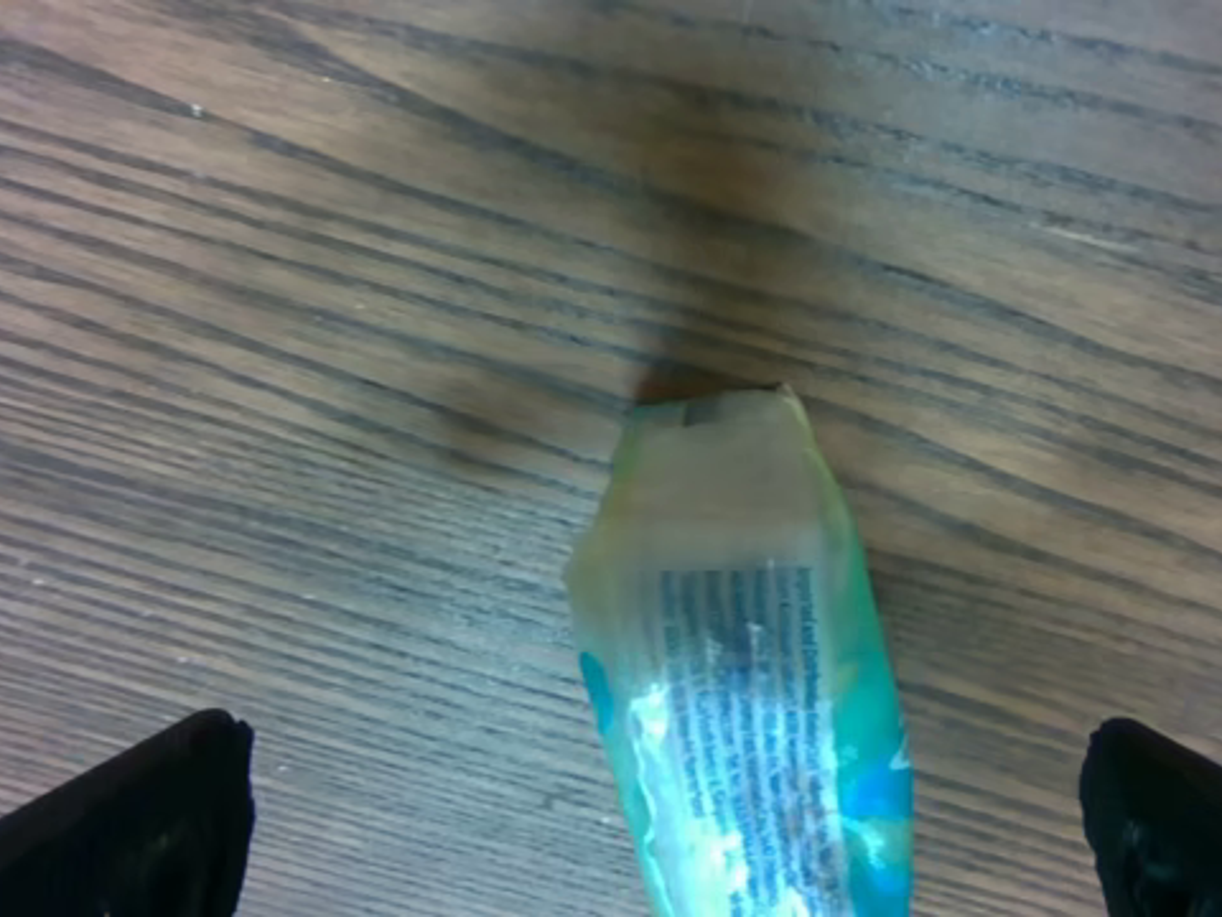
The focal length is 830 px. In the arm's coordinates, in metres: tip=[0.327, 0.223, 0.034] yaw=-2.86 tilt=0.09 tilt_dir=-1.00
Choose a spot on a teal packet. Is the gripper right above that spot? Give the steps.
Teal packet: at (737, 676)
Going straight down, the gripper lands at: (686, 758)
Offset right in the picture: about 0.006 m
Offset up in the picture: about 0.016 m
Picture right, in the arm's axes = (cos(yaw), sin(yaw)) = (cos(-2.86), sin(-2.86)) = (-0.961, -0.278)
Picture up, in the arm's axes = (-sin(yaw), cos(yaw)) = (0.278, -0.961)
Move = offset right * picture right + offset up * picture up = 0.006 * (-0.961, -0.278) + 0.016 * (0.278, -0.961) = (-0.001, -0.017) m
New position = tip + move = (0.327, 0.223) + (-0.001, -0.017) = (0.326, 0.206) m
Length of the move = sqrt((-0.001)^2 + (-0.017)^2) = 0.017 m
Lined up (within 0.02 m)? 0.017 < 0.02, so yes
